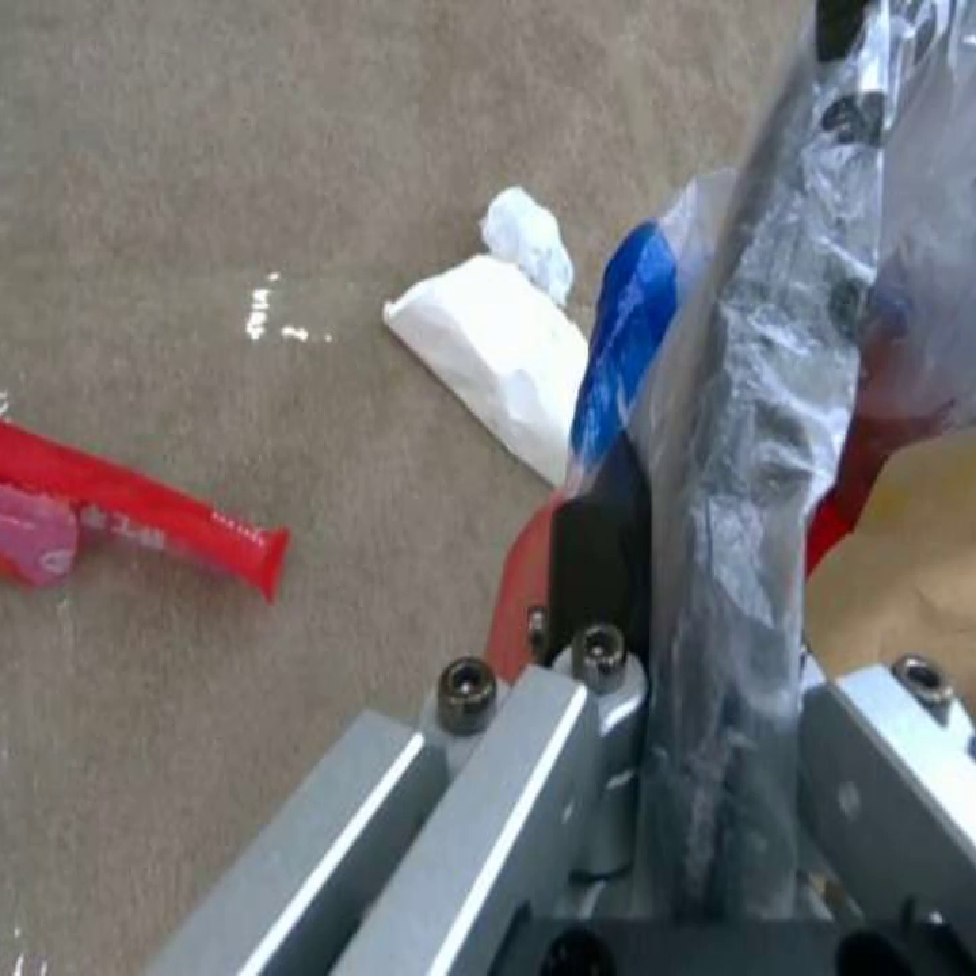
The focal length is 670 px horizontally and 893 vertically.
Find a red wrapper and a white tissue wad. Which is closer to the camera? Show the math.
Red wrapper: at (12, 490), depth: about 33.3 cm
White tissue wad: at (477, 323), depth: about 50.6 cm
Compare the depths: 33.3 < 50.6
Answer: red wrapper
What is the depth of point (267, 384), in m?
0.453
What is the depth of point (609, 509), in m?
0.116
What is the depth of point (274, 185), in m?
0.501
